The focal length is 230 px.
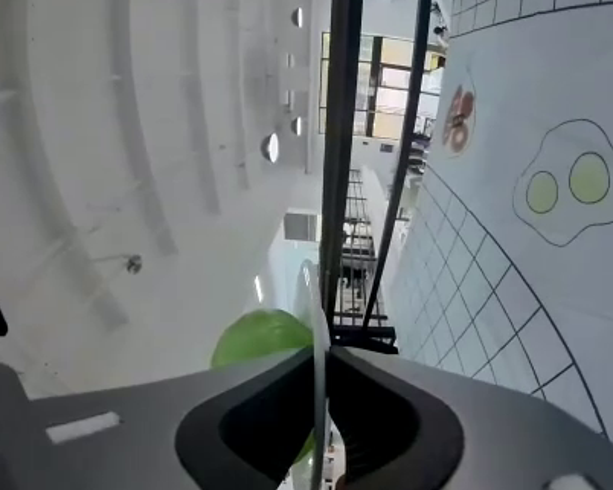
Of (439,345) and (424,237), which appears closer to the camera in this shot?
(439,345)

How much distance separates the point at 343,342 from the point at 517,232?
101.3cm

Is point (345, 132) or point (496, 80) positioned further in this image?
point (345, 132)

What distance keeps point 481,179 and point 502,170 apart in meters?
0.051

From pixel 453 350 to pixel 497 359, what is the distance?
0.378 ft

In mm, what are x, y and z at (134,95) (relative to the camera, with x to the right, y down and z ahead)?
(-2263, -1879, 2312)

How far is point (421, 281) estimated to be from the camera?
1.688 feet

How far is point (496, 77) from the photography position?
23.0 centimetres

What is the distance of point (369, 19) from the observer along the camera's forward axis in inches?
162.47

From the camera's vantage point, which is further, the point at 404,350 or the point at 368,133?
the point at 368,133

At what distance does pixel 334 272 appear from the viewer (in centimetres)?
90.9

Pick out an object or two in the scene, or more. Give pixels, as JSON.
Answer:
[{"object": "vegetable", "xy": [253, 338]}]

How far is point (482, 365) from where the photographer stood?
0.252 metres

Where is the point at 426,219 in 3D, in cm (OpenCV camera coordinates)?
(28.7, -6.1, 50.9)

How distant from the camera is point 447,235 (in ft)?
1.317

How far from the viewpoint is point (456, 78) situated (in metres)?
0.347

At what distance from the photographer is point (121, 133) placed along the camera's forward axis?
90.61 inches

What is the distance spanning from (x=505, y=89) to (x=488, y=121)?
2.23 inches
